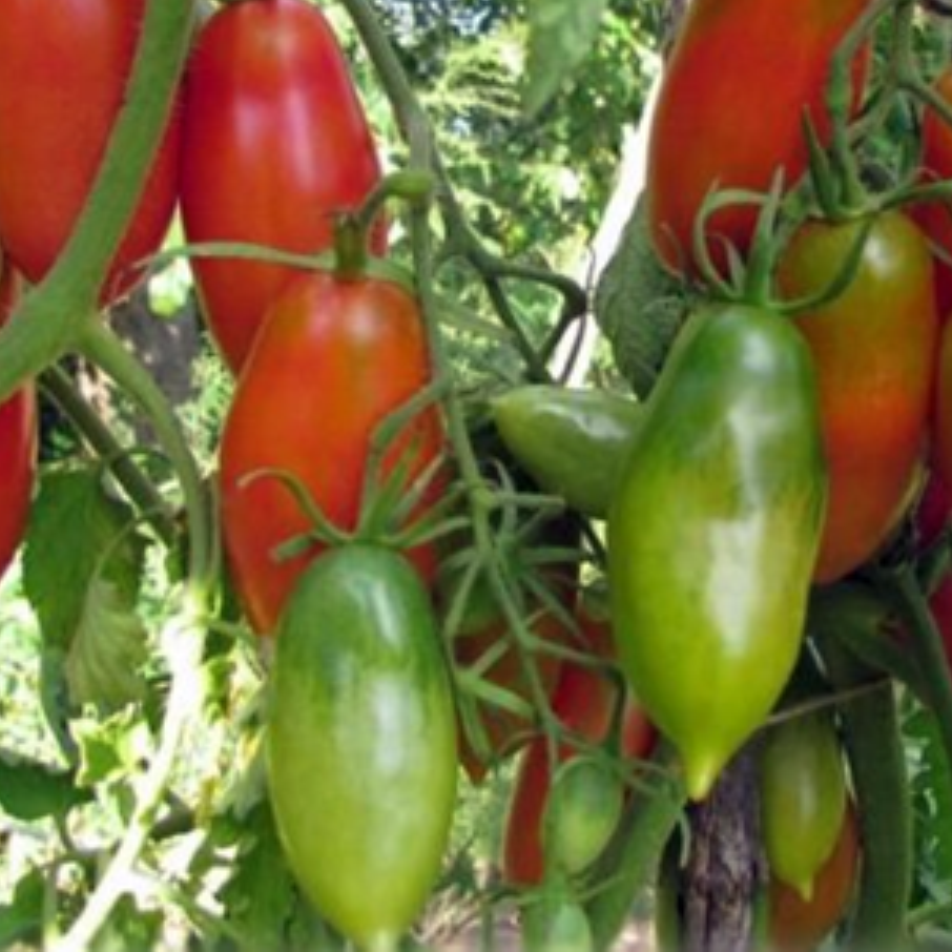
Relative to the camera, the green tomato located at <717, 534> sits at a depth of 668mm.
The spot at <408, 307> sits 734mm from the camera.
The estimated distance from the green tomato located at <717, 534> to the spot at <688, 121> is 115mm.
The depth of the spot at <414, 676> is 677mm.
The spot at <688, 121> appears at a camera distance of 744mm.
